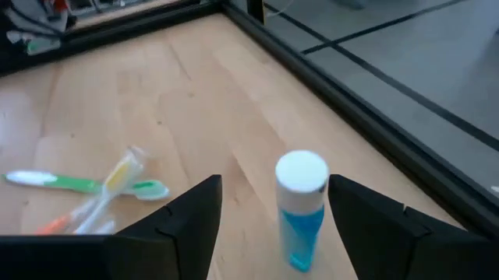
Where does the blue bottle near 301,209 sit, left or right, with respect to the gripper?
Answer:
Right.
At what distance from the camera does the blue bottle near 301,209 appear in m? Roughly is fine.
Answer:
I'd estimate 0.11 m.
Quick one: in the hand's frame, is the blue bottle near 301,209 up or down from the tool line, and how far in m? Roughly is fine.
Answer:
The blue bottle near 301,209 is 0.01 m down.
